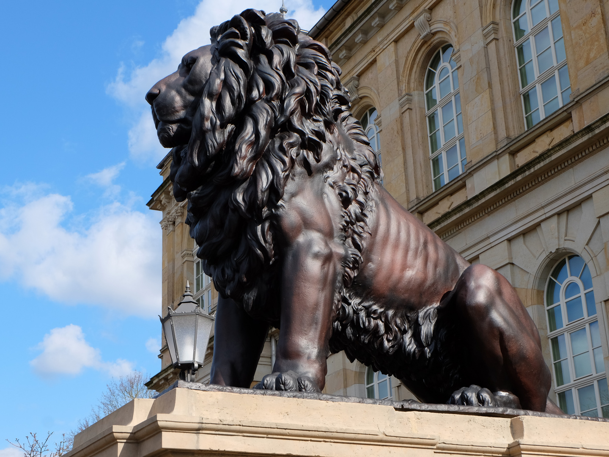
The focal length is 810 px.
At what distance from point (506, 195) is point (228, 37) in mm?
13568

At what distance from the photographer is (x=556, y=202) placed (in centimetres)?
1483

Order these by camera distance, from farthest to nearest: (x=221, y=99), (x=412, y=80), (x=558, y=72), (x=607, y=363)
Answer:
1. (x=412, y=80)
2. (x=558, y=72)
3. (x=607, y=363)
4. (x=221, y=99)

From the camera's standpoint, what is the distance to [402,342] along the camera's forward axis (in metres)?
3.15

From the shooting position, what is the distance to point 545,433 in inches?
107

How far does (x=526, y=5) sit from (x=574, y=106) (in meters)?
3.50

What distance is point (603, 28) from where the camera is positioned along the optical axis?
1466 cm

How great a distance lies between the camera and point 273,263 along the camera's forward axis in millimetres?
2871

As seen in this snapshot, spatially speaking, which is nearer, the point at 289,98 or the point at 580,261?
the point at 289,98

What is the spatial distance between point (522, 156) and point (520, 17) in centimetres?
331

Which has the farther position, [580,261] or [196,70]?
[580,261]

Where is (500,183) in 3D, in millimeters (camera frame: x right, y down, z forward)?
(3822, -872, 15814)

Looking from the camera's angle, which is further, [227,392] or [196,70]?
[196,70]

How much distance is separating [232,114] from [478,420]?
138 cm

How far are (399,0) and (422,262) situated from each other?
62.7 ft

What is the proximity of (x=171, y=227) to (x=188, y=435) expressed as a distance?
33395mm

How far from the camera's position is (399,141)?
67.4 ft

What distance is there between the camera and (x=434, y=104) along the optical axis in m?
20.1

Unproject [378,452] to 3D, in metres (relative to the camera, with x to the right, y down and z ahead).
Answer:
(0.22, 0.66, 2.40)

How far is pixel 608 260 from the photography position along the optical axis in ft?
44.5

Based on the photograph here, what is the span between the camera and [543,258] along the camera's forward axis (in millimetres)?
15212

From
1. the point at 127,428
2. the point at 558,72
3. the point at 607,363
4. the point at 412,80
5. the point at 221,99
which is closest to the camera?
the point at 127,428

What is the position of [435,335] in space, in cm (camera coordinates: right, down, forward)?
(52, 42, 318)
